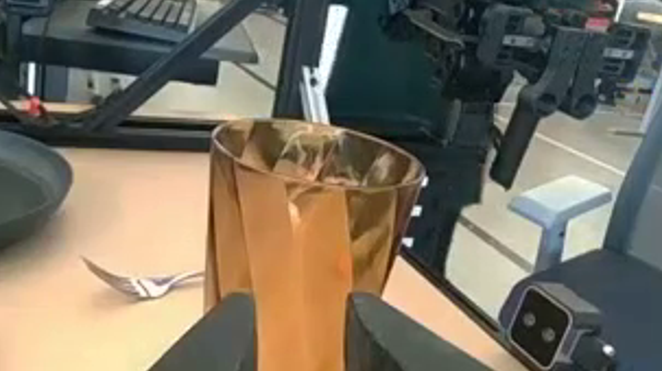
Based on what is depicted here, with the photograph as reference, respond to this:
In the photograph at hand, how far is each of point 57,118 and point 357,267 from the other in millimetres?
560

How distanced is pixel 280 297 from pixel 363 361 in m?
0.199

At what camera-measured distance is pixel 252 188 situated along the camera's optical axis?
277mm

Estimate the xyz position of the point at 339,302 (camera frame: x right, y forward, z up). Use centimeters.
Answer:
(0.3, 29.5, -4.8)

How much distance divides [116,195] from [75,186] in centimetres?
3.9

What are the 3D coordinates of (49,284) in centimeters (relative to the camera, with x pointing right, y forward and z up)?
(-18.9, 45.4, -6.7)

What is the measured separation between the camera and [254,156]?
0.323 meters

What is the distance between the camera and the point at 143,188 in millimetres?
651

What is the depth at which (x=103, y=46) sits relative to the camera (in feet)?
3.341

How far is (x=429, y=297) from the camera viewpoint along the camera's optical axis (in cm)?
55.2

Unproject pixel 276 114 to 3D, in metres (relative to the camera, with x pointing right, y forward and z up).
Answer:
(-0.068, 0.849, 0.085)

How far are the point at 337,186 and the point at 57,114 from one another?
1.925 ft

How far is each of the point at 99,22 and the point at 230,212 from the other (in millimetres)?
849

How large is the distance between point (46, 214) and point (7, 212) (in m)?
0.054

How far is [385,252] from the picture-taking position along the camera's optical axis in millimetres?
297

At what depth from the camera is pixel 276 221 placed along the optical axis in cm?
27.8

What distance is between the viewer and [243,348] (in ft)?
0.278

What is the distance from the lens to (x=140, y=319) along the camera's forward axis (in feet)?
1.432
